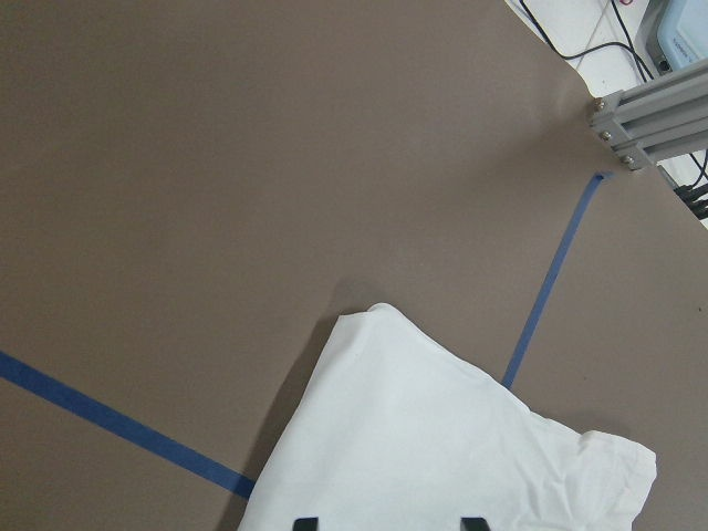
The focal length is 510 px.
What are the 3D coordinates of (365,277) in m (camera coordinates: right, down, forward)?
(0.007, 0.006, 0.335)

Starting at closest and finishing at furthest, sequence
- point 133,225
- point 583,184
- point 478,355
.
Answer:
point 133,225 < point 478,355 < point 583,184

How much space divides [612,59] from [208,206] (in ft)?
1.84

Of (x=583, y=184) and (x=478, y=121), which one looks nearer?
(x=478, y=121)

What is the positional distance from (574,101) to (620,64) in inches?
10.38

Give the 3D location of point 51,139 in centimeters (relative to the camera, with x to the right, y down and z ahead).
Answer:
(-15.2, -6.5, 25.8)

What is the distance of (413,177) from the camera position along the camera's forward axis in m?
0.36

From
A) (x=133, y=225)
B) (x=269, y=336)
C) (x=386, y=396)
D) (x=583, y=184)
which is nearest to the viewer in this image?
(x=133, y=225)

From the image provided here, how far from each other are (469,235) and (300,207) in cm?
13.2

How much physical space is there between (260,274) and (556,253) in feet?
0.81

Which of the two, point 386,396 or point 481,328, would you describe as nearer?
point 386,396

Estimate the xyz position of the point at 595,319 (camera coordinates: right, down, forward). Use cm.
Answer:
(20.2, 4.2, 43.1)

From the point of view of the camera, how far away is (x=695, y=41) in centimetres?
66.4

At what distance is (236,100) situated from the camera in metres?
0.30

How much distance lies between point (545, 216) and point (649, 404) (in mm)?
200

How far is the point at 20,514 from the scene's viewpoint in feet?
0.79

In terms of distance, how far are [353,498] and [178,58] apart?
276mm

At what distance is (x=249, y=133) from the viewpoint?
1.003ft

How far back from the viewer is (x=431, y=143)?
0.37 m

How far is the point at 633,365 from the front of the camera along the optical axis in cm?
44.8

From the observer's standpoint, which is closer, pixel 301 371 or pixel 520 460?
pixel 301 371

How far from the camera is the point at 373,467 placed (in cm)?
31.8

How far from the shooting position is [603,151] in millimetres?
449
